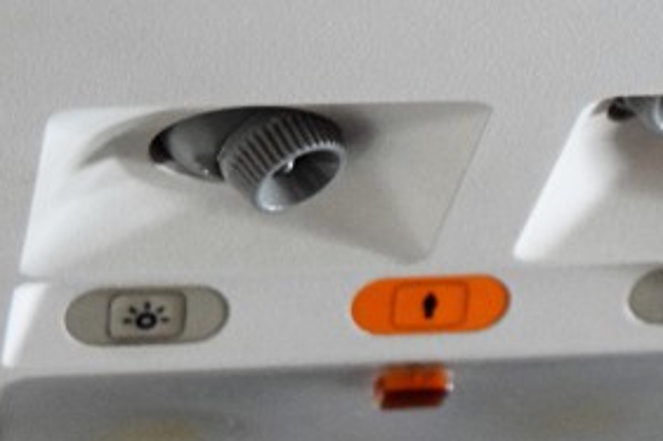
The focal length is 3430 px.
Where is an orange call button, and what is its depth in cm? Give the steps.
Pixel: (430, 305)
Endpoints: (352, 310), (508, 300)
Size in the image = √((508 − 352)² + (310 − 300)²) = 156 px
Actual size ≈ 4.1 cm
Depth = focal length × actual size ÷ size in the image = 3430 × 4.1 ÷ 156 = 90.1 cm
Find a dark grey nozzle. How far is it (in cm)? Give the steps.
Pixel: (255, 152)
Endpoints: (152, 145), (345, 159)
Size in the image = √((345 − 152)² + (159 − 145)²) = 194 px
Actual size ≈ 4.7 cm
Depth = focal length × actual size ÷ size in the image = 3430 × 4.7 ÷ 194 = 83.1 cm
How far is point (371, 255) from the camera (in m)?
0.863
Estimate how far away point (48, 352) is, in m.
0.881
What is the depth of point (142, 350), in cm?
88.5
